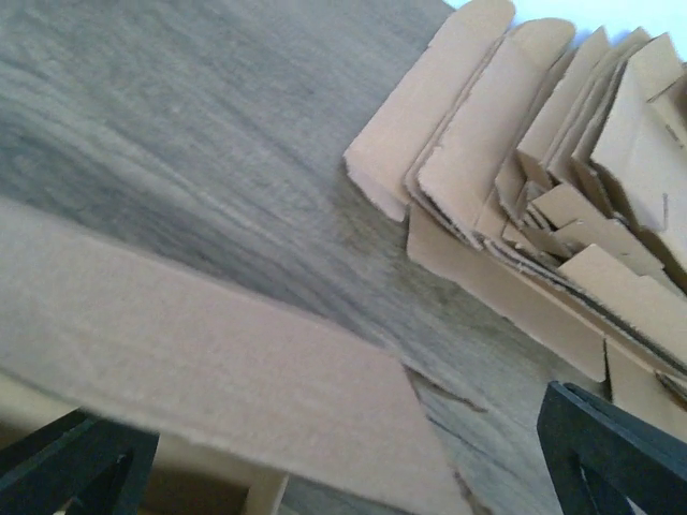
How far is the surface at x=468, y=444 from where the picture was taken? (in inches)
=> ~9.7 inches
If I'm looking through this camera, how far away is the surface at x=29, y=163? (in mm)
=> ~229 millimeters
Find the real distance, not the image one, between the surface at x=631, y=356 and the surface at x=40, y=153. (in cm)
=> ~41.9 centimeters
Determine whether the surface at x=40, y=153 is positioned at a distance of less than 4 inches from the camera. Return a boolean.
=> false
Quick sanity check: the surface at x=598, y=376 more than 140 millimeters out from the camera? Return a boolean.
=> true
